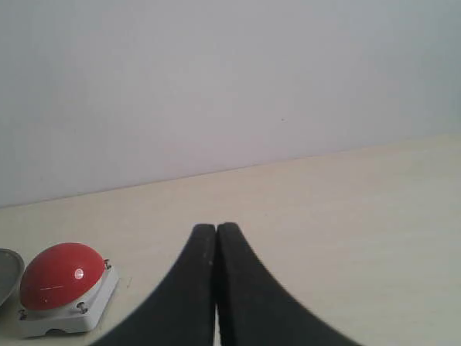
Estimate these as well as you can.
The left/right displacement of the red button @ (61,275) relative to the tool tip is 15.8 cm left.
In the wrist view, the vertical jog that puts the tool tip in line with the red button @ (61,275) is 19.7 cm down.
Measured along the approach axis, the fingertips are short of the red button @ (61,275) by 23.4 cm.
